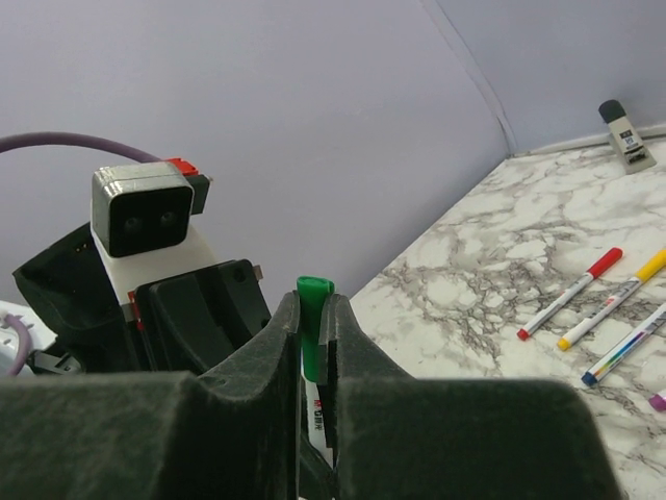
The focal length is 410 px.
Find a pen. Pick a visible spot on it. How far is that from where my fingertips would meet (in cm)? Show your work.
Where the fingertips would meet: pixel (316, 302), depth ≈ 14.9 cm
Pen: pixel (614, 254), depth ≈ 42.6 cm
Ahead = object depth - fingertip depth = 42.6 - 14.9 = 27.7 cm
Right of the fingertips ≈ 30.1 cm
Down from the fingertips ≈ -1.5 cm
Straight-line distance = √(ahead² + right² + down²) = √(27.7² + 30.1² + (-1.5)²) = 40.9 cm
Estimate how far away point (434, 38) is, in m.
0.78
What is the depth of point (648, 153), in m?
0.53
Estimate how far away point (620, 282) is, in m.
0.40
